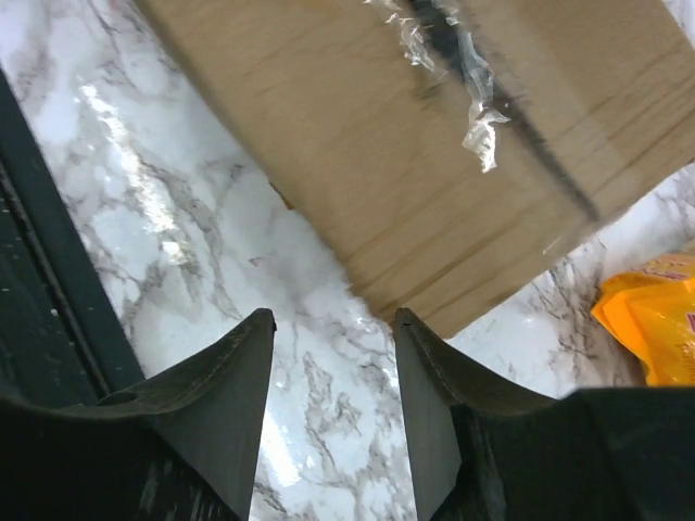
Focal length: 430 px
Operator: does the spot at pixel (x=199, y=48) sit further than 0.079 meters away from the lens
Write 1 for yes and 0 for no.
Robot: 1
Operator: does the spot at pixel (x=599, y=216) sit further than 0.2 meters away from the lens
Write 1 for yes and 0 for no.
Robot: 0
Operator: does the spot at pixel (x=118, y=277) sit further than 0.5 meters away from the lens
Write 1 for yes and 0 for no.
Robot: 0
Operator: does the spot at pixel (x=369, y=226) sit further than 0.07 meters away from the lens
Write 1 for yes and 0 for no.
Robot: 1
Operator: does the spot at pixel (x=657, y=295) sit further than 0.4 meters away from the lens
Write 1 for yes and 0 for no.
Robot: 0
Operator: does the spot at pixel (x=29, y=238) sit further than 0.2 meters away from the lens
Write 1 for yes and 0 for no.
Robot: 1
